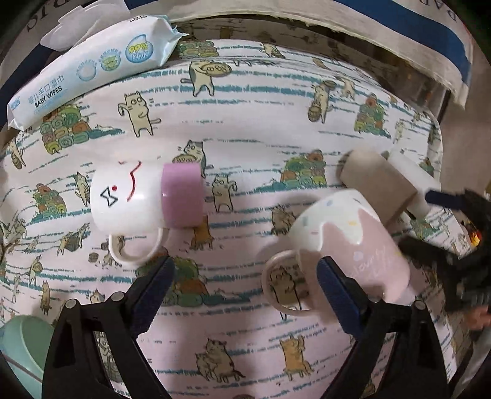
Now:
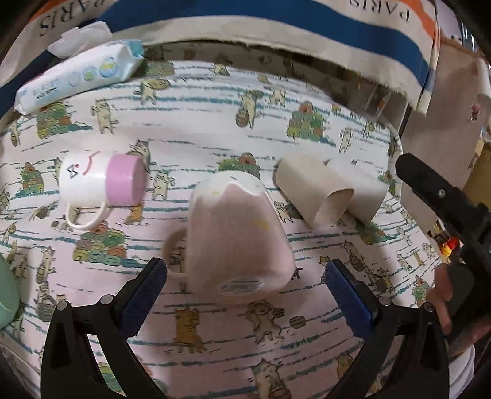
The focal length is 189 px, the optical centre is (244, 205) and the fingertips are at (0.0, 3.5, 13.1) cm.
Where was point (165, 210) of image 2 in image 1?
[236, 224]
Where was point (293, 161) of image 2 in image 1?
[364, 159]
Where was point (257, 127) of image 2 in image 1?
[328, 122]
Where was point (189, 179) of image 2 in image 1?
[253, 181]
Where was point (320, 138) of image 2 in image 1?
[379, 131]
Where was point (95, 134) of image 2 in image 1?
[128, 138]
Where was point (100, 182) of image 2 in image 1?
[154, 206]
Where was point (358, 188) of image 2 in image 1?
[417, 186]
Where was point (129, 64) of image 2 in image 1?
[167, 43]
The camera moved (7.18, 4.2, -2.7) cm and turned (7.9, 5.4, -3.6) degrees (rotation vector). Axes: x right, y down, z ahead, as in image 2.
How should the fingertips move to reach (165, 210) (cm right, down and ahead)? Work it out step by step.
Match in image 1: (236, 224)
Lens distortion: too large to triangulate
Depth by eye ≈ 22.7 cm
Right of the camera ≈ -10.1 cm
Down from the camera ≈ 0.6 cm
Offset = (right, down, depth) − fingertips = (-10.1, 0.6, 22.7) − (0.0, 3.5, 13.1) = (-10.1, -2.9, 9.6) cm
Would closing now pinch that exact spot? no
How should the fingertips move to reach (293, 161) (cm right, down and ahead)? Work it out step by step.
Match in image 1: (364, 159)
Lens distortion: too large to triangulate
Depth by eye ≈ 26.1 cm
Right of the camera ≈ 7.1 cm
Down from the camera ≈ -6.3 cm
Offset = (right, down, depth) − fingertips = (7.1, -6.3, 26.1) − (0.0, 3.5, 13.1) = (7.1, -9.8, 13.0) cm
Would closing now pinch that exact spot? no
